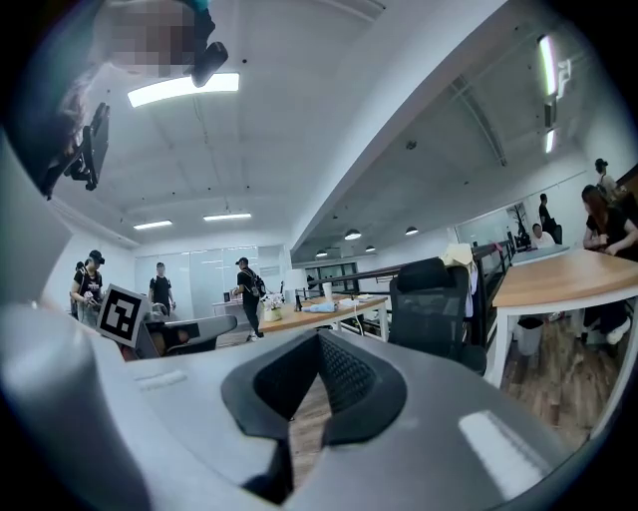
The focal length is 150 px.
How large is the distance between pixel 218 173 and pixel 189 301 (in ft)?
12.133

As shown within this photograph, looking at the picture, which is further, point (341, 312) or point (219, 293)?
point (219, 293)

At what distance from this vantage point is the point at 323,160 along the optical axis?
7.065 feet

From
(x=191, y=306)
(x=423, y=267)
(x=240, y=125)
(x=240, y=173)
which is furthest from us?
(x=191, y=306)

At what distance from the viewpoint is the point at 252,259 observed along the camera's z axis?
4.462 meters

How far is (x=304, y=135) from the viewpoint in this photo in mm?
2454

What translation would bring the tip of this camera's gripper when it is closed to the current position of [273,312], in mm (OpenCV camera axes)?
(-301, 339, 853)

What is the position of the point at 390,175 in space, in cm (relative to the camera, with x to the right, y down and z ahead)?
(189.9, -213.4, 352.4)

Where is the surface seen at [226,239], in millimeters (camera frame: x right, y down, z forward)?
(-2885, -500, 4258)

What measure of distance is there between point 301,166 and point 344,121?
1.774m

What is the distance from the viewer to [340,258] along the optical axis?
702.3 cm

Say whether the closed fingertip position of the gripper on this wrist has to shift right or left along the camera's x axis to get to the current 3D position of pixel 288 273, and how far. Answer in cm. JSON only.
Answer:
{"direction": "left", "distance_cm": 25.2}

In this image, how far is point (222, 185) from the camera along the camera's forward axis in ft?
10.979

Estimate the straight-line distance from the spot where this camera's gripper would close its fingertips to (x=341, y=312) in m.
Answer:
0.970

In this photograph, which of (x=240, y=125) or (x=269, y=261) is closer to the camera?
(x=240, y=125)

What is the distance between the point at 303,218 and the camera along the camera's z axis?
3369 mm

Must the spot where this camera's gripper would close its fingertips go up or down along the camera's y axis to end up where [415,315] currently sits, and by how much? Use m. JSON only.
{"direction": "down", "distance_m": 0.311}

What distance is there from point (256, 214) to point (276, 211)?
0.682 m

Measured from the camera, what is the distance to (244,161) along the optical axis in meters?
2.801

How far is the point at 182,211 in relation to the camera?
148.94 inches

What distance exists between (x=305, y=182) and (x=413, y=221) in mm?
5129

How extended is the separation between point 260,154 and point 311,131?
1.183 metres

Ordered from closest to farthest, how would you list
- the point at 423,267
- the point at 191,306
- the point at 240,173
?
the point at 423,267
the point at 240,173
the point at 191,306

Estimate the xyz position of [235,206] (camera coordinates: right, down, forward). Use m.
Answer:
(-2.684, -1.576, 4.359)

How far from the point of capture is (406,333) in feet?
2.509

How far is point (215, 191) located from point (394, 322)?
4773 mm

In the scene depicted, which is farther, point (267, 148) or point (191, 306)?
point (191, 306)
